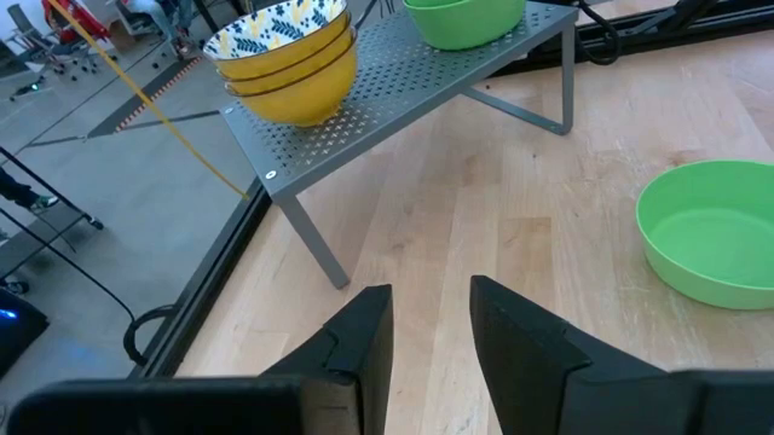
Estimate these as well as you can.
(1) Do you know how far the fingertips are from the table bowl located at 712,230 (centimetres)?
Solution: 31.0 centimeters
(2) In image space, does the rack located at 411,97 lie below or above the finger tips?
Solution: above
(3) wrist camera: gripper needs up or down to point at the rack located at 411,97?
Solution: up
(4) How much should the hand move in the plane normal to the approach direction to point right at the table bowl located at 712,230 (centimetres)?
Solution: 24.2 centimeters to the right, 5.4 centimeters down
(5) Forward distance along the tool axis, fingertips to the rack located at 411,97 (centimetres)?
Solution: 24.6 centimeters
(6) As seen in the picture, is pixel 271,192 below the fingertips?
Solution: no
